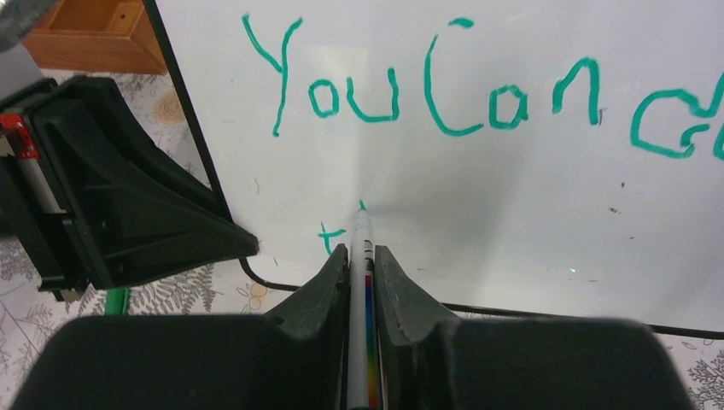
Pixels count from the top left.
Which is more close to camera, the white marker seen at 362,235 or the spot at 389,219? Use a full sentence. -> Checking the white marker seen at 362,235 against the spot at 389,219, the one with less depth is the white marker seen at 362,235.
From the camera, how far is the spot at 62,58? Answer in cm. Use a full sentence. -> Relative to the camera, the spot at 62,58 sits at a depth of 36.5 centimetres.
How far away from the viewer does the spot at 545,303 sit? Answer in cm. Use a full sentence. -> Along the camera's viewing axis, the spot at 545,303 is 21.3 centimetres out.
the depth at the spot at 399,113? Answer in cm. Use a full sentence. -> Along the camera's viewing axis, the spot at 399,113 is 16.4 centimetres out.
